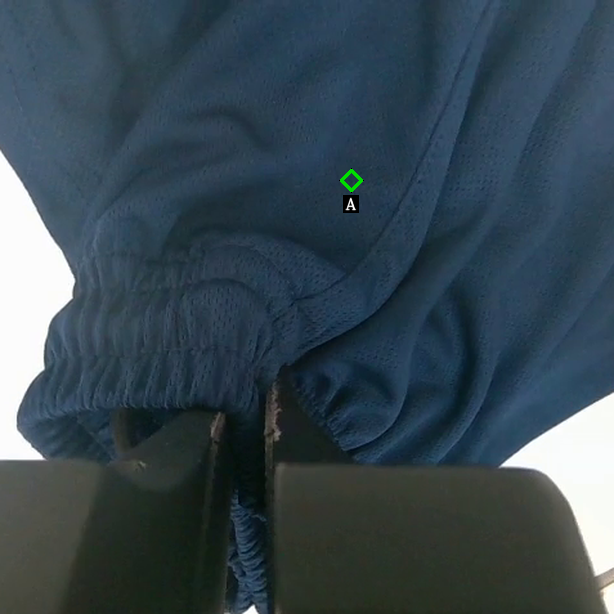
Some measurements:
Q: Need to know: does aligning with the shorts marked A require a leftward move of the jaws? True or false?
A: False
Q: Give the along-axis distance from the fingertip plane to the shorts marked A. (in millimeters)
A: Estimated 44 mm.
